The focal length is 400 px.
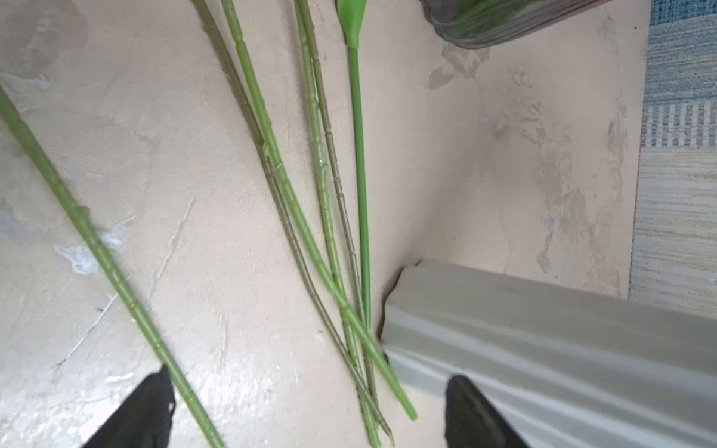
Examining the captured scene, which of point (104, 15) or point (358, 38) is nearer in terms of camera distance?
point (104, 15)

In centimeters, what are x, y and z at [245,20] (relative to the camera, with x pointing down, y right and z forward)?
(-9.4, -5.6, 18.4)

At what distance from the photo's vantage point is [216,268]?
0.624 feet

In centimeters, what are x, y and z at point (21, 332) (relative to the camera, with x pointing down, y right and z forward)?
(3.7, -12.4, 13.9)

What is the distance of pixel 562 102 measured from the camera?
0.452 metres

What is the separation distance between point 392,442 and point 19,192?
0.264 meters

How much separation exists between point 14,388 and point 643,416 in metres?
0.244

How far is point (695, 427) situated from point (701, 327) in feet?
0.131

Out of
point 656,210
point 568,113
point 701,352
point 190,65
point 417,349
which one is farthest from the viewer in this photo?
point 656,210

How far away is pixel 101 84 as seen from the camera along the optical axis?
0.145 meters

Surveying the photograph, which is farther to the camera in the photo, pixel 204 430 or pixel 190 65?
pixel 204 430

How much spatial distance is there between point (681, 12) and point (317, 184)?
0.762m

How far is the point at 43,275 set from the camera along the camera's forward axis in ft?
0.463

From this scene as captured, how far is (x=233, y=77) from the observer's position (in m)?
0.182

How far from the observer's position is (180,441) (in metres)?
0.189

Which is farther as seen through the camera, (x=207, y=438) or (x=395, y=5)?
(x=395, y=5)

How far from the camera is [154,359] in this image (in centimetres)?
17.5

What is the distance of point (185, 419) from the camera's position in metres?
0.189

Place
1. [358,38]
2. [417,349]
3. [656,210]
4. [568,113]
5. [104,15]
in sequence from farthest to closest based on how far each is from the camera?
[656,210]
[568,113]
[417,349]
[358,38]
[104,15]

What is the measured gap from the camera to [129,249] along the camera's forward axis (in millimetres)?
161

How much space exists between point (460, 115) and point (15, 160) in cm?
28.4

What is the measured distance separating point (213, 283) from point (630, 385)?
0.613 ft

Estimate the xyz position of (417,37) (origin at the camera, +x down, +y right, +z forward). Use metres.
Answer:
(-0.123, 0.040, 0.275)
